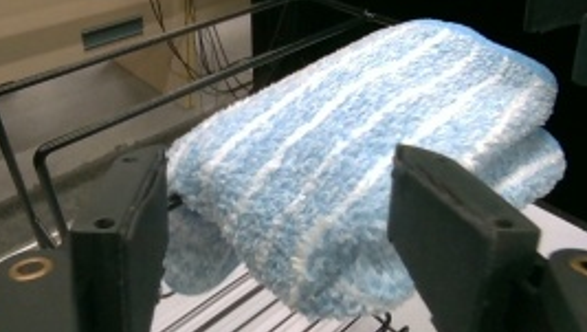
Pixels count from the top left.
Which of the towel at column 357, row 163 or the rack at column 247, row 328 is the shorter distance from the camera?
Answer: The towel.
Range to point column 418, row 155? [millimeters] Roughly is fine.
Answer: Roughly 98mm.
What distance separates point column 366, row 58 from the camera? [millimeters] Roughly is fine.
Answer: Roughly 179mm.
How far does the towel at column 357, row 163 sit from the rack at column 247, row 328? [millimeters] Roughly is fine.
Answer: Roughly 309mm.
